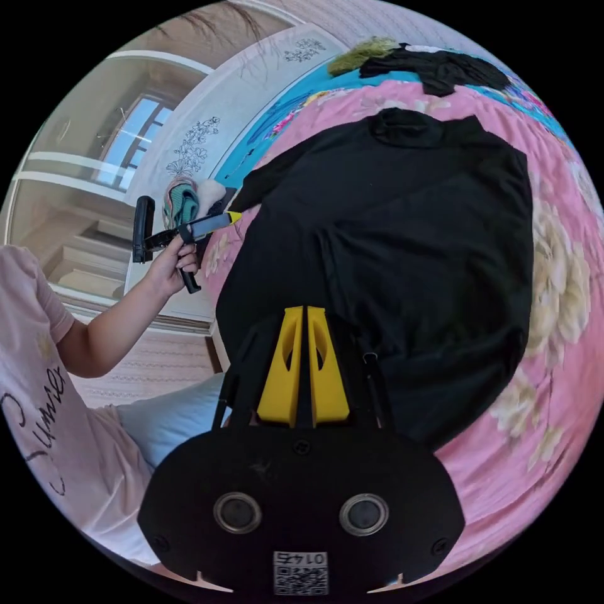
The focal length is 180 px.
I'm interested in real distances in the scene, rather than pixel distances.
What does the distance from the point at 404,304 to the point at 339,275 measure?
0.084 meters

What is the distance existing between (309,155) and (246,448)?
0.417 m

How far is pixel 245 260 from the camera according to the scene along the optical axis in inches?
13.68

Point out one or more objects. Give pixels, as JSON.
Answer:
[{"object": "pink floral bedspread", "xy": [553, 402]}]

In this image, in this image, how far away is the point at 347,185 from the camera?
0.724 ft

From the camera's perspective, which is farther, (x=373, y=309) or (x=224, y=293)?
(x=224, y=293)

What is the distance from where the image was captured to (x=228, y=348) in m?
0.387

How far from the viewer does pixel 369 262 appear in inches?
7.48

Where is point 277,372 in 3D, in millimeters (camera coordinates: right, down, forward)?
(-11, 28, 74)

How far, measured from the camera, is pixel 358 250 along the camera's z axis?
7.81 inches

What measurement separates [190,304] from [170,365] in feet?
1.829

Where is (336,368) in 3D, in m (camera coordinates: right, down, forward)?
(0.015, 0.026, 0.075)

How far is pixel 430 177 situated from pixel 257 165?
22.67 inches

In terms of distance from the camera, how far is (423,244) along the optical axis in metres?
0.153

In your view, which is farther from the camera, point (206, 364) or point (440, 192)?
point (206, 364)

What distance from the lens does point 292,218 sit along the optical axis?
0.891ft

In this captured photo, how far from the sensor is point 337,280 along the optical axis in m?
0.210
